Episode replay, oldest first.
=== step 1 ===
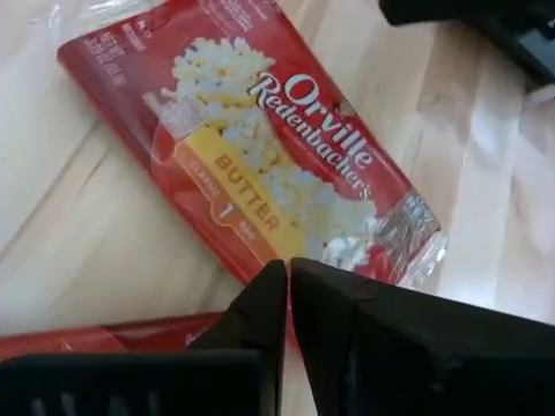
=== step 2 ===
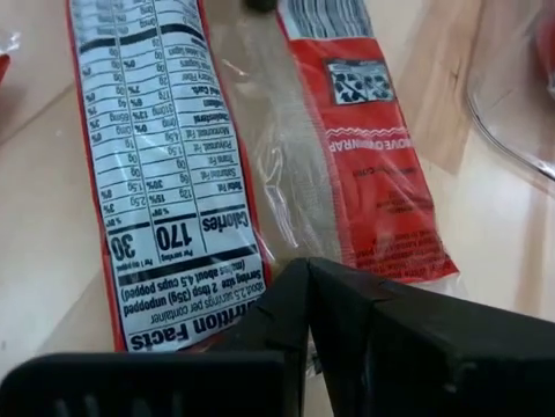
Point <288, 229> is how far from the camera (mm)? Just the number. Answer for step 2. 125
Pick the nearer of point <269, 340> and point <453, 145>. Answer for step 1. point <269, 340>
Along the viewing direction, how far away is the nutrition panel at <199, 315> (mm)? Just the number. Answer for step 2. 107
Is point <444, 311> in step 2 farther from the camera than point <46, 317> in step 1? No
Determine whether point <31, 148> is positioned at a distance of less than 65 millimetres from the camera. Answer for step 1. No
